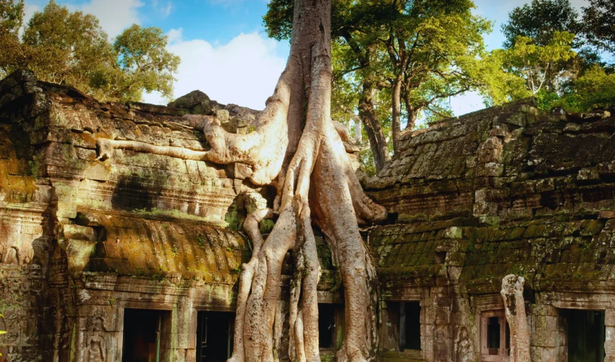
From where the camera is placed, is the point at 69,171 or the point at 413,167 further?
the point at 413,167

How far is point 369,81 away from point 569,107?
17.8 ft

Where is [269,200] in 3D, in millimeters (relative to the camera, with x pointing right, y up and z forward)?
(-680, -348, 16172)

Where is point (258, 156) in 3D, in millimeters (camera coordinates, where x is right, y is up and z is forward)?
(-867, 436, 15820)

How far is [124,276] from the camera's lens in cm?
1283

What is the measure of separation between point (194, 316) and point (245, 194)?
2.72 meters

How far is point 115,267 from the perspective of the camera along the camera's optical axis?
41.9ft

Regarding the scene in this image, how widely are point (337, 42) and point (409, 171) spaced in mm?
9493

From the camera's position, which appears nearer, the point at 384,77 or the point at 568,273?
the point at 568,273

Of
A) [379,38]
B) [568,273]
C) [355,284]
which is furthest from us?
[379,38]

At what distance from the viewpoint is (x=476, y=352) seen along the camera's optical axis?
45.1 feet

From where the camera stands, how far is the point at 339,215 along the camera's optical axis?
1570 centimetres

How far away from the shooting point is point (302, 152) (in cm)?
1595

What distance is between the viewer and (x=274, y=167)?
16.0m

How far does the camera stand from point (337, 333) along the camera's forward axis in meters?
15.4

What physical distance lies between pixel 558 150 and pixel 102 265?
7.36m

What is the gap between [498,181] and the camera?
14.6 metres

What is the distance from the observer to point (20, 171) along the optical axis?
1350 cm

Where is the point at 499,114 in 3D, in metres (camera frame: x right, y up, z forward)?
(3.37, 1.16, 15.70)

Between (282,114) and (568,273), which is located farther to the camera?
(282,114)

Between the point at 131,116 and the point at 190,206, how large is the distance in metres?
1.85

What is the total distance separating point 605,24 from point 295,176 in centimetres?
1492

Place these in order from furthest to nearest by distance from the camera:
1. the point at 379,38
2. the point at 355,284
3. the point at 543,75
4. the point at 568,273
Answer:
the point at 543,75 > the point at 379,38 > the point at 355,284 > the point at 568,273
